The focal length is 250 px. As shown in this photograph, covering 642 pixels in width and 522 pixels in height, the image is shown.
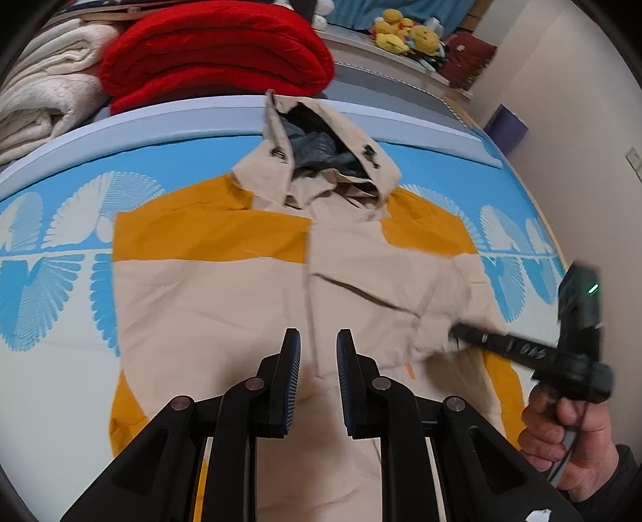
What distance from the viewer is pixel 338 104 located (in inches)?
20.83

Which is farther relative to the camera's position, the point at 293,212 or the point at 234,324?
the point at 293,212

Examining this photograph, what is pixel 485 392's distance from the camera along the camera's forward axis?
287mm

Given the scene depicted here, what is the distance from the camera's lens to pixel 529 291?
45.6 cm

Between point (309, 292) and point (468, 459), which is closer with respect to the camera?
point (468, 459)

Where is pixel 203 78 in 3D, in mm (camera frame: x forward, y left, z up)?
(371, 255, 421)

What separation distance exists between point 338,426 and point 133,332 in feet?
0.778

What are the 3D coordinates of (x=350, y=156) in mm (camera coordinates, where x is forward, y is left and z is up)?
(357, -47, 180)

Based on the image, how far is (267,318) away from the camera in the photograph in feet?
0.849

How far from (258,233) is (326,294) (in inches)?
4.15

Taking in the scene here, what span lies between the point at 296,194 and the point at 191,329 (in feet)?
0.721

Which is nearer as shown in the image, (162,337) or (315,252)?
(162,337)

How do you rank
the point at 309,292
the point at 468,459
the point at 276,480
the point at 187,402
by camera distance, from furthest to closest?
the point at 309,292
the point at 276,480
the point at 187,402
the point at 468,459

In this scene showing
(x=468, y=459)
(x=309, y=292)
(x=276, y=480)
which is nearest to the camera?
(x=468, y=459)

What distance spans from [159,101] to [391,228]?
22.17 inches

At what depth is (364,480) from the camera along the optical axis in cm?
19.9

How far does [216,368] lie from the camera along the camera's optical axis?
0.712 feet

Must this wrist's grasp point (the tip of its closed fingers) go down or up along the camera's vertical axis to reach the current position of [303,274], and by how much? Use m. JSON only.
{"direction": "up", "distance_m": 0.032}

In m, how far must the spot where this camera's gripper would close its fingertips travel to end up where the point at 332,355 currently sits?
0.142

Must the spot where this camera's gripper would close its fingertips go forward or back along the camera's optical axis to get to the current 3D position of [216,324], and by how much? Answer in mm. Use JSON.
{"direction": "forward", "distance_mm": 106}

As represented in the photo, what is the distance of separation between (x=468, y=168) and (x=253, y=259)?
71.9 cm

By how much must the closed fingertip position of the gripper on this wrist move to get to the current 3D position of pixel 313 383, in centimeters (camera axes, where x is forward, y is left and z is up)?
(11.2, 0.7, -8.2)

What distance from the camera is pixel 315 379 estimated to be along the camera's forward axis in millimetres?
245

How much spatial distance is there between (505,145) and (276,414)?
1500 millimetres

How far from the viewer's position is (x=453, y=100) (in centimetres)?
96.6

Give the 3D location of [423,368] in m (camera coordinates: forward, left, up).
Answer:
(0.283, -0.133, -0.124)

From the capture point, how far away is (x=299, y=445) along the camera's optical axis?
207 millimetres
